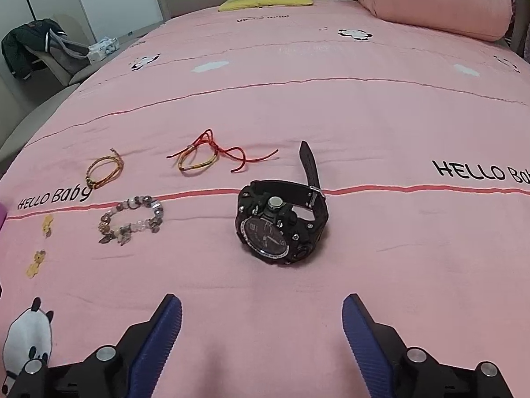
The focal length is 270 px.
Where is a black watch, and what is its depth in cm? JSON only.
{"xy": [282, 221], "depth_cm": 17.4}
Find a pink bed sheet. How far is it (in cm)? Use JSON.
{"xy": [393, 120], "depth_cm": 28.8}
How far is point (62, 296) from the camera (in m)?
0.204
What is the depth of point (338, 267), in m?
0.189
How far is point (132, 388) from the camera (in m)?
0.062
